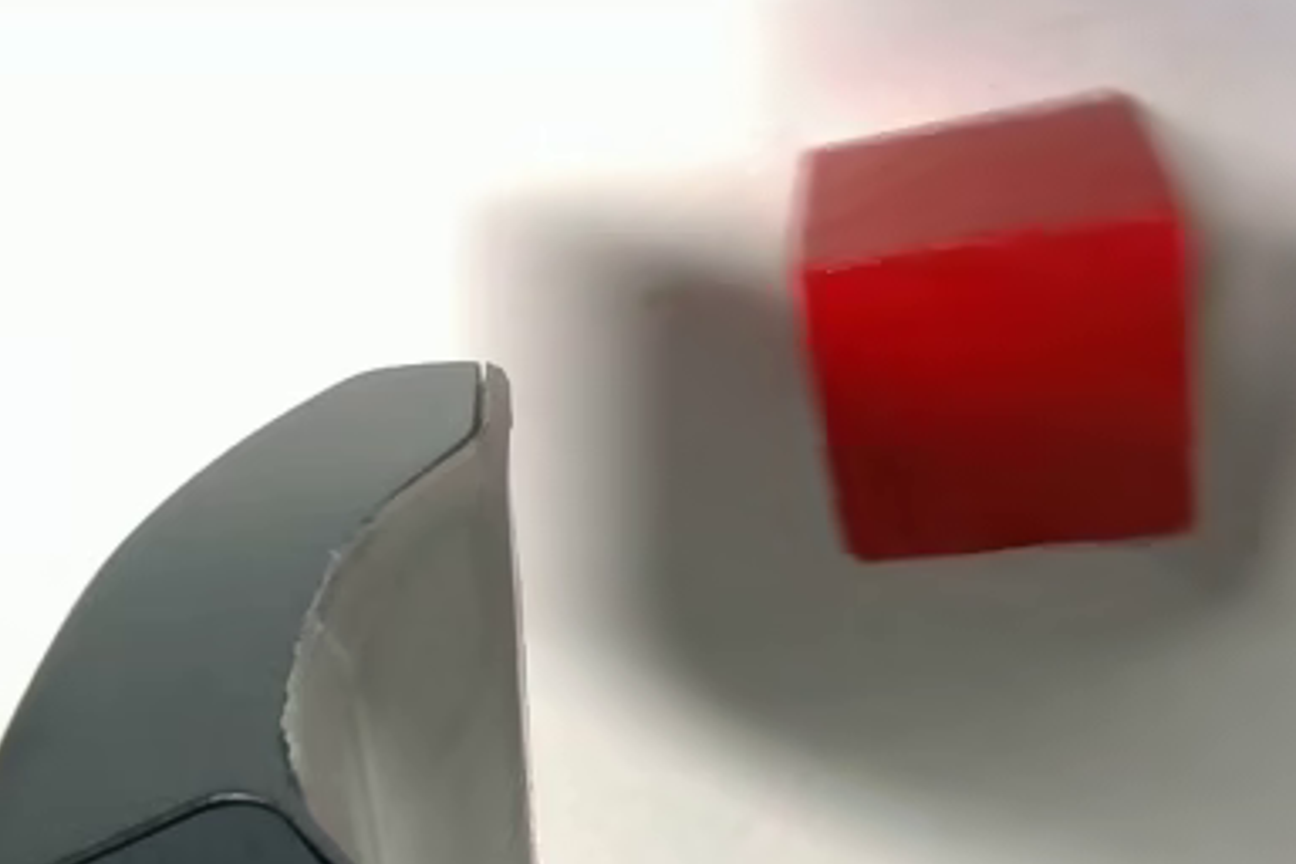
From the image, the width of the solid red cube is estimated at 3.9 cm.
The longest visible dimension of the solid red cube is 5.5 cm.
